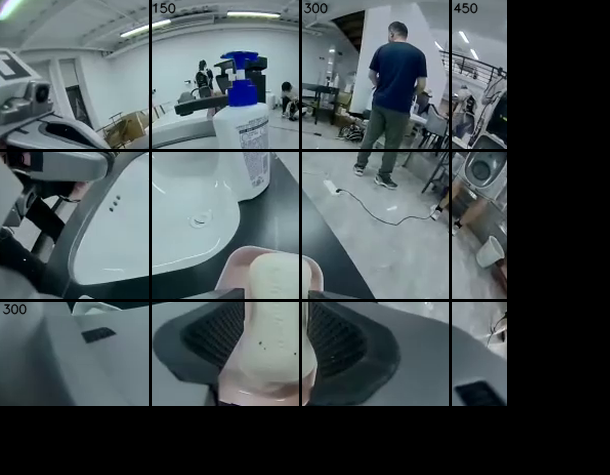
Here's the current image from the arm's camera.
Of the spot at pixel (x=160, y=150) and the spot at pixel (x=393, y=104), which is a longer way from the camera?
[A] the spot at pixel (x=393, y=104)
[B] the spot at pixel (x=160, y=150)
[A]
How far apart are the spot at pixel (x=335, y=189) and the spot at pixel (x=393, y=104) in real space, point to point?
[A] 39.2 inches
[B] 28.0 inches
[A]
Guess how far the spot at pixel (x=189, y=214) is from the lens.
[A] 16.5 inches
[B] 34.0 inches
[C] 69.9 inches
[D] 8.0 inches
[A]
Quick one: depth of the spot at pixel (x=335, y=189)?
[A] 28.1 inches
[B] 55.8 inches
[B]
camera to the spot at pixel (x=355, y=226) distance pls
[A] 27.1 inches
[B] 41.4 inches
[B]
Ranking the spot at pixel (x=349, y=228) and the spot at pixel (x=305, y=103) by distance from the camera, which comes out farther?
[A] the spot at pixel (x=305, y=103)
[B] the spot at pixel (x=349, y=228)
[A]
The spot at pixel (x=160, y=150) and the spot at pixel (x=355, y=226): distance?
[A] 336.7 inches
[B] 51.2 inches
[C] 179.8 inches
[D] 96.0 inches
[B]
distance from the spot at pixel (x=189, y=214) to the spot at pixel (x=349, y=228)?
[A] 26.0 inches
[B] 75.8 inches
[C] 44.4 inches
[C]
